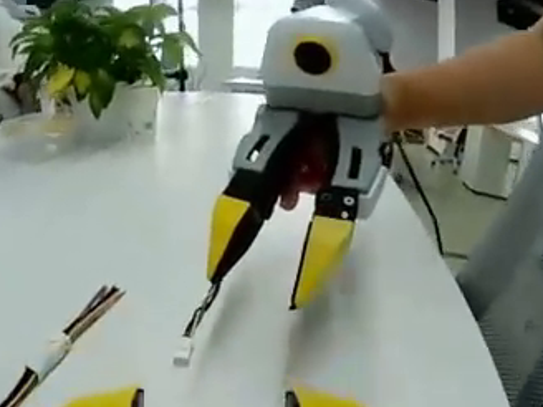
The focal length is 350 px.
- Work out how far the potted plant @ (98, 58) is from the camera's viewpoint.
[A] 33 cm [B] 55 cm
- [B] 55 cm
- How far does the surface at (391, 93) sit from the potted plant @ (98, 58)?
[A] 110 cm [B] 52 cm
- [B] 52 cm
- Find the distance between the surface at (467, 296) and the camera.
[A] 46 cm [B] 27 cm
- [B] 27 cm
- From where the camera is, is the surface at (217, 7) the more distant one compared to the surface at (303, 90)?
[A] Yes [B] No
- [A] Yes
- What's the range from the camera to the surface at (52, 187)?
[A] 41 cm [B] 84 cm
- [A] 41 cm
